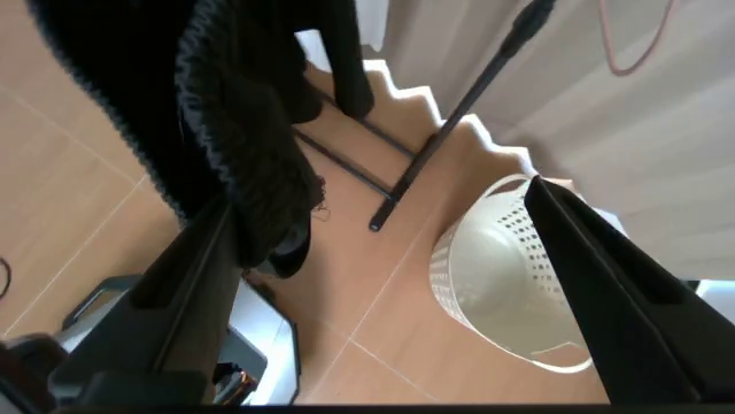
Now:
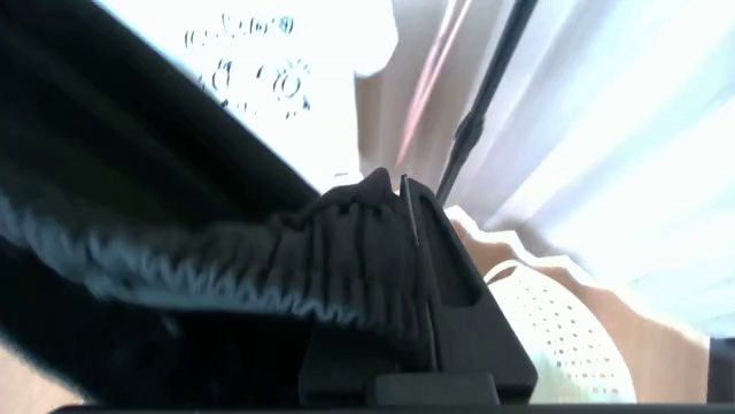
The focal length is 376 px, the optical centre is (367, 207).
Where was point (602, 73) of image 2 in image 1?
out of view
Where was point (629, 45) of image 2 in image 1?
out of view
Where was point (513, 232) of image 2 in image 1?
[525, 149]
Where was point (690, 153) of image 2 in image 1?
out of view
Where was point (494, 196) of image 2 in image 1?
[518, 107]
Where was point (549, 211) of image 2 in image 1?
[570, 132]
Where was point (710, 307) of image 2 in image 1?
[690, 250]
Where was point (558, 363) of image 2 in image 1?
[536, 277]
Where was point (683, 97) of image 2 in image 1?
out of view
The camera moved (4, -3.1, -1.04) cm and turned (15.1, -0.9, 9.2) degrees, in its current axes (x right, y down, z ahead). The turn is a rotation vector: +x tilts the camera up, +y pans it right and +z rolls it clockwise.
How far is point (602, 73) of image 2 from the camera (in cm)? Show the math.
In image 1: out of view, so can't triangulate
Depth: about 66.0 cm
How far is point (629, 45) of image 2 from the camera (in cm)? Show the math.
In image 1: out of view, so can't triangulate
Depth: about 60.4 cm
